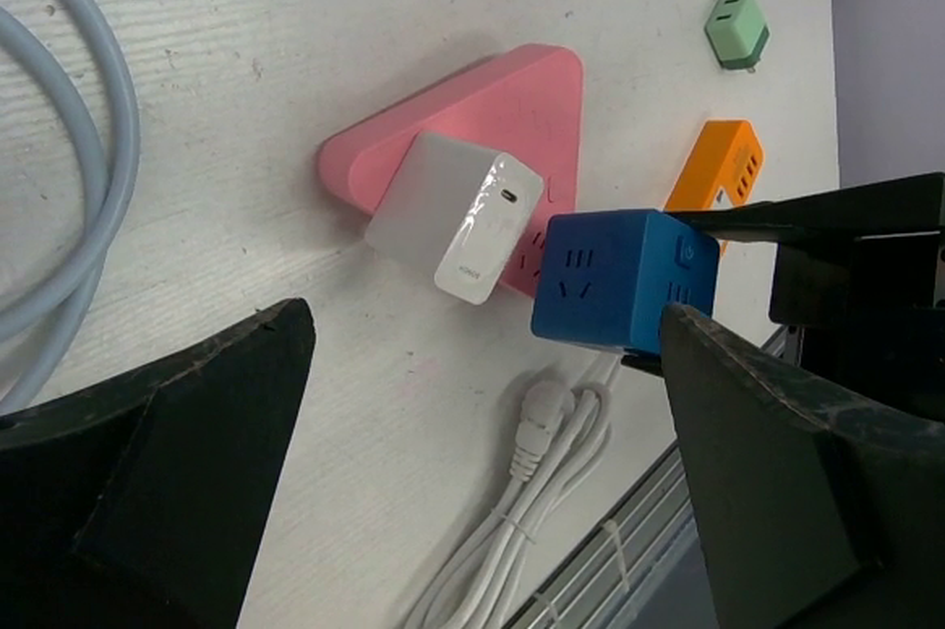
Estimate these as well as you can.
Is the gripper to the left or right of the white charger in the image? Right.
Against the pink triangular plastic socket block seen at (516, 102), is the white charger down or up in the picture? Down.
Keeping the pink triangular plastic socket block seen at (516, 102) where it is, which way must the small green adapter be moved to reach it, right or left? Left.
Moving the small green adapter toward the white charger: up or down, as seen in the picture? Down.
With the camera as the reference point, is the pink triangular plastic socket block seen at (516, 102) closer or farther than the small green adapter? Closer.
